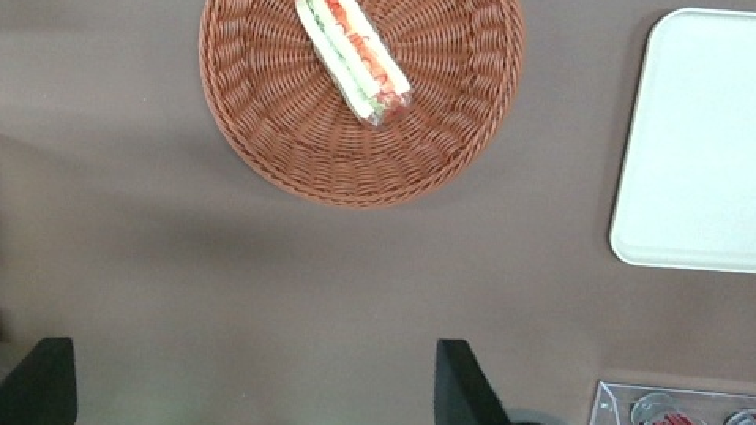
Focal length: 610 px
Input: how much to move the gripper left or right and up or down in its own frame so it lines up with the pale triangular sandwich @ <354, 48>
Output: 5.5 cm to the right, 8.0 cm up
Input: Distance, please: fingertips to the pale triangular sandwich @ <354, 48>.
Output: 38.1 cm
